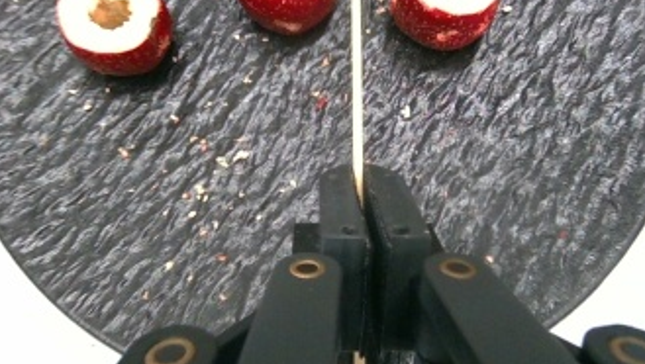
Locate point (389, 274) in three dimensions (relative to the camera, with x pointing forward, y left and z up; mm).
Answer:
(77, -12, -17)

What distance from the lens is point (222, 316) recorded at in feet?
0.358

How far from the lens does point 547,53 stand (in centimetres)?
12.9

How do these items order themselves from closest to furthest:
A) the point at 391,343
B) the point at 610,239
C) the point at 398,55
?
1. the point at 391,343
2. the point at 610,239
3. the point at 398,55

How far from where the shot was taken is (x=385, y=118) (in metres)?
0.130

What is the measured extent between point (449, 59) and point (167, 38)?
0.282ft

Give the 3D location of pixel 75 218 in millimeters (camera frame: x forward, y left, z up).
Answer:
(113, 67, -10)

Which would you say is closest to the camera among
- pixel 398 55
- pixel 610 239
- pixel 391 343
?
pixel 391 343

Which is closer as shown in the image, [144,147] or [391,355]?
[391,355]

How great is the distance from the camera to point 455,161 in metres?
0.126

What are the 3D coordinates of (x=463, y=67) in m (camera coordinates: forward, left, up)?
(0.133, -0.044, 0.036)

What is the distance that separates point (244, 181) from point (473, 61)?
8.0 cm

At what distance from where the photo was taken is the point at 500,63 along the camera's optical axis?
0.131m

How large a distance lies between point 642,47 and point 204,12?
13.2 cm

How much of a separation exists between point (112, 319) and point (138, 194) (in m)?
0.034

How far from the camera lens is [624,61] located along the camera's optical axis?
4.87 inches

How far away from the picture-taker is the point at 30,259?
10.7 cm

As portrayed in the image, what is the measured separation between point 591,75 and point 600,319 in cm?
7.2

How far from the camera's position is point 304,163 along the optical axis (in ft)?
0.414

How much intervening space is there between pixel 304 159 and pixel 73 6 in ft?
0.250

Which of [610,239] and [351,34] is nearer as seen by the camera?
[610,239]

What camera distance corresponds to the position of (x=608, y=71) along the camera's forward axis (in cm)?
12.4

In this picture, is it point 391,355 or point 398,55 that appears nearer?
point 391,355
